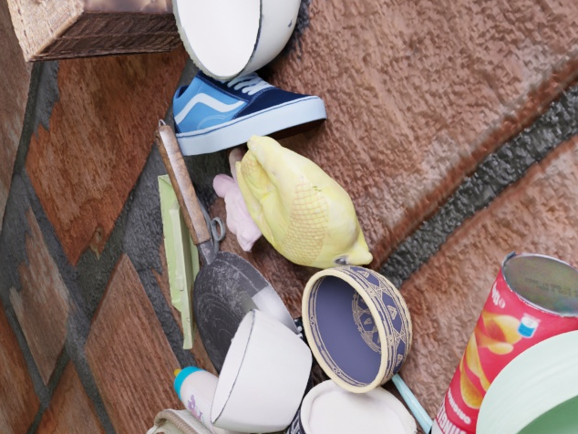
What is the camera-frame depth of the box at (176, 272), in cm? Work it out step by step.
Edges: (168, 176), (190, 350)
Real size across the line of sight: about 21.8 cm
Size in pixels = sqrt((190 - 168)^2 + (350 - 176)^2) = 175 px
Focal length: about 840 px
Distance = focal length * real size / size in pixels = 840 * 21.8 / 175 = 104.6 cm
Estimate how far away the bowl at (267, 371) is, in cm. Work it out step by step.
Edges: (277, 319), (233, 431)
Real size across the line of sight: about 11.2 cm
Size in pixels = sqrt((277 - 233)^2 + (431 - 319)^2) = 120 px
Distance = focal length * real size / size in pixels = 840 * 11.2 / 120 = 78.4 cm
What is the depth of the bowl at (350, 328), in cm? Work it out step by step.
Edges: (357, 265), (357, 392)
Real size across the line of sight: about 11.3 cm
Size in pixels = 392 - 265 = 127 px
Distance = focal length * real size / size in pixels = 840 * 11.3 / 127 = 74.7 cm
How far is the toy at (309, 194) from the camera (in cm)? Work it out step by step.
Edges: (250, 138), (366, 265)
Real size across the line of sight: about 15.7 cm
Size in pixels = sqrt((366 - 250)^2 + (265 - 138)^2) = 172 px
Distance = focal length * real size / size in pixels = 840 * 15.7 / 172 = 76.7 cm
